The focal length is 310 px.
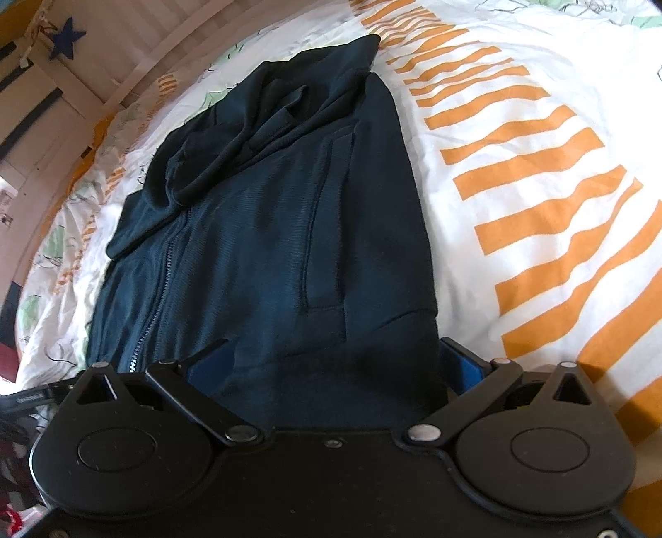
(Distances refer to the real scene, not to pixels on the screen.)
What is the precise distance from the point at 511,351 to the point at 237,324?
151mm

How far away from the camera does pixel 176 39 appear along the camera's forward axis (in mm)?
921

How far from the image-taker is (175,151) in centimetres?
36.6

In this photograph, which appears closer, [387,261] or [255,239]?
[387,261]

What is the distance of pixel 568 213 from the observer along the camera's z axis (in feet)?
0.36

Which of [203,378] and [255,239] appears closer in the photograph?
[203,378]

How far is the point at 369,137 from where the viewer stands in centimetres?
20.1

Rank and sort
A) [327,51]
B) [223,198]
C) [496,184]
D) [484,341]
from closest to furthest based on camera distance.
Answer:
[484,341]
[496,184]
[223,198]
[327,51]

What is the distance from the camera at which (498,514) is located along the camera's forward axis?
3.2cm

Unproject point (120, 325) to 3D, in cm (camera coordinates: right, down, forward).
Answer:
(-23.4, 6.2, 28.0)

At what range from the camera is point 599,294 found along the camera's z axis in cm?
8.6

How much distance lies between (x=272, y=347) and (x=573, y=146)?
0.649 ft

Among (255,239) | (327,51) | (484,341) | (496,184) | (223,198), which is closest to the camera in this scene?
(484,341)

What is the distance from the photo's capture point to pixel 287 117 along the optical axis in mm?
249

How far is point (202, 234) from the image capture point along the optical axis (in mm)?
248

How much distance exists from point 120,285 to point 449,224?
37.3 cm

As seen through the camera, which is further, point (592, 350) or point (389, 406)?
point (389, 406)

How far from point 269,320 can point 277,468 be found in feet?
0.42

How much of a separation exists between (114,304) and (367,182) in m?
0.33

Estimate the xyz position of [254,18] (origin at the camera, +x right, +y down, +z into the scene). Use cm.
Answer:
(-29.6, -96.0, 86.8)

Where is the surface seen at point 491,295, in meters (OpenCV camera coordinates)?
(0.069, 0.011, 0.120)

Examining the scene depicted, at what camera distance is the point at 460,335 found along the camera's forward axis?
12.3 cm

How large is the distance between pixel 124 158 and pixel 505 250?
102.9cm
